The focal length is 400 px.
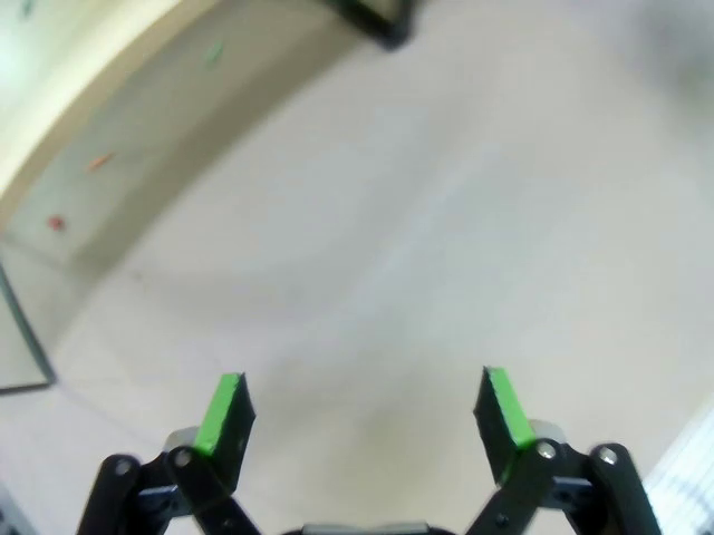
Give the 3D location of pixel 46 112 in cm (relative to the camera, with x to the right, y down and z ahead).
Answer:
(-13.4, -6.9, 12.6)

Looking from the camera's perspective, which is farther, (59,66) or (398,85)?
(398,85)

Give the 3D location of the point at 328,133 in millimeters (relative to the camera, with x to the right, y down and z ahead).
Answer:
(-22, -104, 286)

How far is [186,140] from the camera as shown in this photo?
29.1 centimetres

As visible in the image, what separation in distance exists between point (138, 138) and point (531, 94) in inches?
12.79

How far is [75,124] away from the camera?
13.6cm

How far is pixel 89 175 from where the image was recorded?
294 millimetres

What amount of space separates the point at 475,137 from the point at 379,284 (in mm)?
131

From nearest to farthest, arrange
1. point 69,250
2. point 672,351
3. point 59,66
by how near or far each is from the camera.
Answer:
point 59,66
point 672,351
point 69,250

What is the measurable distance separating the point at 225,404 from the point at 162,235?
21.6 cm

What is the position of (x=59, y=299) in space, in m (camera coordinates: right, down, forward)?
(-0.261, 0.022, 0.287)

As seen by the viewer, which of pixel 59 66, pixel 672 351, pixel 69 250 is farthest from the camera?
pixel 69 250

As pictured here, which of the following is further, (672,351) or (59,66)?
(672,351)

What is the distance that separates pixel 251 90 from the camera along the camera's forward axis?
11.49 inches

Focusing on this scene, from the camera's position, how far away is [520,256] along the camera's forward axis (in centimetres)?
27.5

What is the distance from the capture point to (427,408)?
27.1 centimetres

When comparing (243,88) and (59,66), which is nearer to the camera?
(59,66)

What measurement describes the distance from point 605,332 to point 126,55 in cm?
34.4

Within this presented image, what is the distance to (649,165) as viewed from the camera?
0.903 ft

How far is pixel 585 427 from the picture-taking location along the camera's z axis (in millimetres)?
265

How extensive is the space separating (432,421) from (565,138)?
239mm

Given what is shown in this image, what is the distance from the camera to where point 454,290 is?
27.6cm

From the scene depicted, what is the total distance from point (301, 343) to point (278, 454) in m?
0.085
